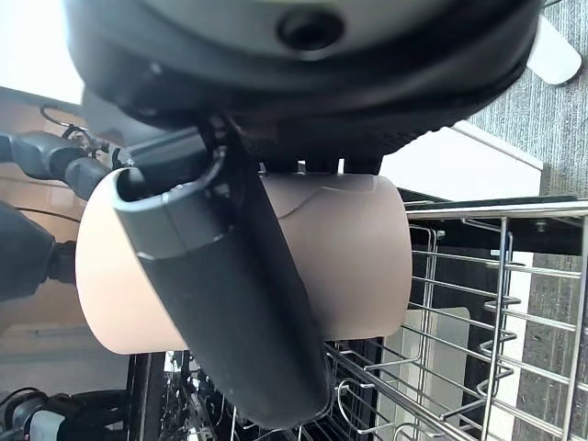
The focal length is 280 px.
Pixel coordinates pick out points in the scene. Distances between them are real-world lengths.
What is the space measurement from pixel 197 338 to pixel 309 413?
0.044 meters

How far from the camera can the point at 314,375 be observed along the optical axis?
3.23 inches

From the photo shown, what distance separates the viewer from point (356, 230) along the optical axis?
3.71 inches

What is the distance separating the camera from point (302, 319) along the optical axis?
0.257 ft

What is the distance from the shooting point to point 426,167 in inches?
14.98

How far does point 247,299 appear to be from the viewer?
6.6 centimetres

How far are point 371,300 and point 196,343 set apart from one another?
0.188 ft

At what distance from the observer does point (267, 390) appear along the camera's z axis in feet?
0.252

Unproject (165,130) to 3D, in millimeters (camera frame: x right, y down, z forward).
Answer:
(-27, -21, 57)

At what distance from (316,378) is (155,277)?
0.055 meters

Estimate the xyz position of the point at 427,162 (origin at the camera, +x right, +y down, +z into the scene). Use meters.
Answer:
(0.186, -0.093, 0.381)

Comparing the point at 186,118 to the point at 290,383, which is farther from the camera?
the point at 290,383

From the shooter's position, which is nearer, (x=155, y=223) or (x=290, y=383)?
(x=155, y=223)

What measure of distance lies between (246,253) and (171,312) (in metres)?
0.025

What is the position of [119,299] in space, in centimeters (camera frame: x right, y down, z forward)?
(-6.0, 2.4, 9.5)

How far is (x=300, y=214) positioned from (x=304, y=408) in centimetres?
6.0

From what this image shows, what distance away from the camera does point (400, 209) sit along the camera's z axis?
9.7 centimetres

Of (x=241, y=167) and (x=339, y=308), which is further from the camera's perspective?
(x=339, y=308)

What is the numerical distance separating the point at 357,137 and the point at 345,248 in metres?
0.039

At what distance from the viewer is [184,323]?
0.225 feet

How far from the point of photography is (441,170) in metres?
0.395
